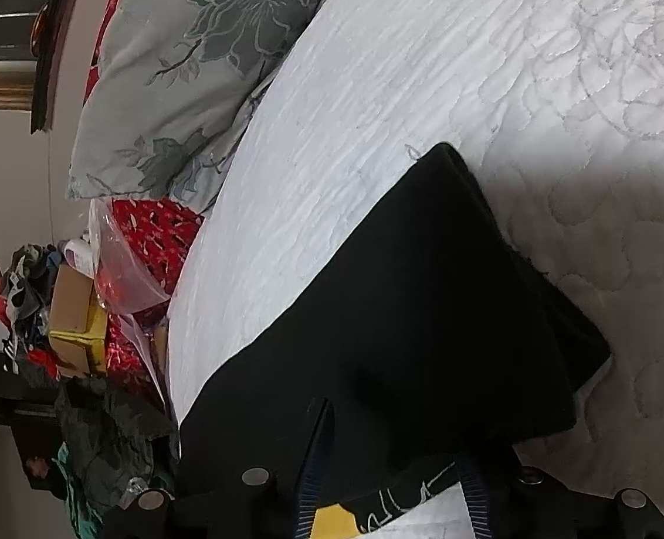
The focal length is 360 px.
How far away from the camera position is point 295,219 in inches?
9.76

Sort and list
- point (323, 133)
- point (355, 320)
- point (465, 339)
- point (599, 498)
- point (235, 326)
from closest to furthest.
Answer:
point (599, 498), point (465, 339), point (355, 320), point (323, 133), point (235, 326)

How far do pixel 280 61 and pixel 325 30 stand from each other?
0.491 feet

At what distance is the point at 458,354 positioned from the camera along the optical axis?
11.8 cm

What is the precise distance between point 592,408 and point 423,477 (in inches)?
2.91

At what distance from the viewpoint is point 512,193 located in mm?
113

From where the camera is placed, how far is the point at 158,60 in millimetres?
341

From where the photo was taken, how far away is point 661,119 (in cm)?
6.6

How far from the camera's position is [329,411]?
10.6cm

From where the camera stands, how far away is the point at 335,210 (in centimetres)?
20.7

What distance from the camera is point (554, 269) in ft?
0.32

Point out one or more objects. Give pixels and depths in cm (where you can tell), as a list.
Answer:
- pants (412, 310): 13.9 cm
- box (72, 315)
- plastic bag (124, 269): 77.6 cm

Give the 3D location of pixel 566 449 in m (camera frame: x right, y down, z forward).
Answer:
(0.070, 0.053, 0.082)

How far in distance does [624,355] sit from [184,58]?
46.8 centimetres

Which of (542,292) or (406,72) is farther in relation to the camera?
(406,72)

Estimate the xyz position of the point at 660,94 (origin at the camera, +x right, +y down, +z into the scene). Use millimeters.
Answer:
(95, -59, 66)

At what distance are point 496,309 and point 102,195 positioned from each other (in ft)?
1.93

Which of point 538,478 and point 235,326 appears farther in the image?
point 235,326
